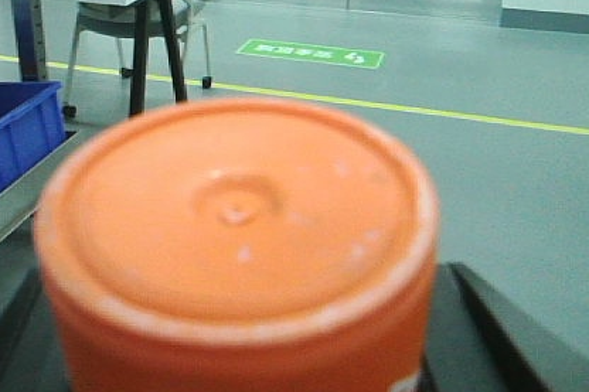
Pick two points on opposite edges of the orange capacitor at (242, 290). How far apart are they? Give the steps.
Real span: about 4.1 cm
Edges: (47, 290), (431, 290)
Span in pixels = 431 - 47 = 384 px
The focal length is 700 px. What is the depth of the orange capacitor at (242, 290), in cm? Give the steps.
Depth = focal length * real span / span in pixels = 700 * 4.1 / 384 = 7.5 cm
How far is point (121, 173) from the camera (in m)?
0.086
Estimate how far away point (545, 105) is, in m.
3.272
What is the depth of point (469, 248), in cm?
217.8
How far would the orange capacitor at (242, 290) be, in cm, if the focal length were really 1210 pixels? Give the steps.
Depth = focal length * real span / span in pixels = 1210 * 4.1 / 384 = 12.9 cm
